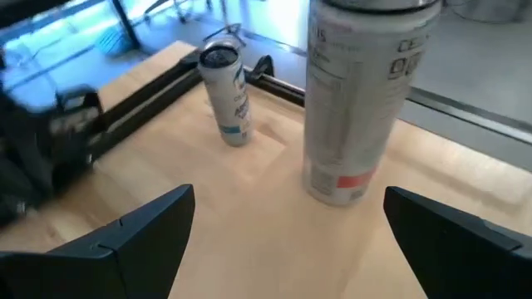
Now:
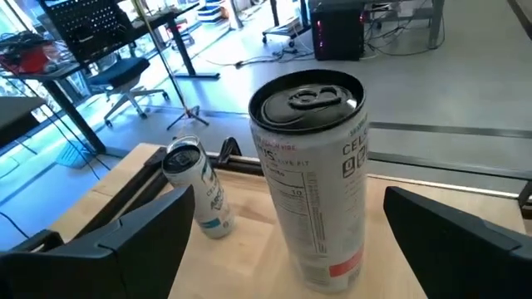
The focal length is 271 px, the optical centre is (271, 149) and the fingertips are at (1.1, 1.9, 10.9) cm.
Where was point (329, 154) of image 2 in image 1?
[383, 46]
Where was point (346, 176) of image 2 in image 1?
[391, 78]
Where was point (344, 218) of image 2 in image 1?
[372, 125]
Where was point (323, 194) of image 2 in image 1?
[361, 92]
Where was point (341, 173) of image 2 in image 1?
[387, 72]
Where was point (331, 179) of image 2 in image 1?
[375, 77]
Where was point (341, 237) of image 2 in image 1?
[362, 146]
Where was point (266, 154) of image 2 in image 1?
[318, 35]
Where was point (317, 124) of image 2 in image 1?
[380, 6]
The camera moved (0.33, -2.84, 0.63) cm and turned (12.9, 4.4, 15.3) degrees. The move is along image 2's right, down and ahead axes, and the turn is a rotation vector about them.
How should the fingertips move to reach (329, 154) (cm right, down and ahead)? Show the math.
In image 1: (383, 46)
Lens distortion: small
Without the rotation = (383, 46) rotated by (-12.9, -4.4, -15.3) degrees = (333, 92)
Shift in y = 92 − 154 = -62 px
Pixels from centre = 92 − 149 = -57 px
Depth = (focal length × move down − pixels from centre × move ahead) ÷ shift = (271 × (-2.84) − (-57) × 0.63) ÷ (-62) = (-769.64 − (-35.91)) ÷ (-62) = -733.73 ÷ (-62) = 11.8 cm
Right of the camera = (x − centre x) × depth ÷ focal length = (329 − 271) × 11.8 ÷ 271 = 2.5 cm
Down from the camera = (y − centre y) × depth ÷ focal length = (154 − 149) × 11.8 ÷ 271 = 0.2 cm
Offset = (right, down, depth) − fingertips = (2.5, 0.2, 11.8) − (1.1, 1.9, 10.9) = (1.4, -1.7, 0.9) cm
Is that point where the fingertips would close? maybe
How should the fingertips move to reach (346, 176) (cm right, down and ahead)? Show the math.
In image 1: (391, 78)
Lens distortion: small
Without the rotation = (391, 78) rotated by (-12.9, -4.4, -15.3) degrees = (349, 117)
Shift in y = 117 − 176 = -59 px
Pixels from centre = 117 − 149 = -32 px
Depth = (focal length × move down − pixels from centre × move ahead) ÷ shift = (271 × (-2.84) − (-32) × 0.63) ÷ (-59) = (-769.64 − (-20.16)) ÷ (-59) = -749.48 ÷ (-59) = 12.7 cm
Right of the camera = (x − centre x) × depth ÷ focal length = (346 − 271) × 12.7 ÷ 271 = 3.5 cm
Down from the camera = (y − centre y) × depth ÷ focal length = (176 − 149) × 12.7 ÷ 271 = 1.3 cm
Offset = (right, down, depth) − fingertips = (3.5, 1.3, 12.7) − (1.1, 1.9, 10.9) = (2.4, -0.6, 1.8) cm
Is that point where the fingertips would close? no
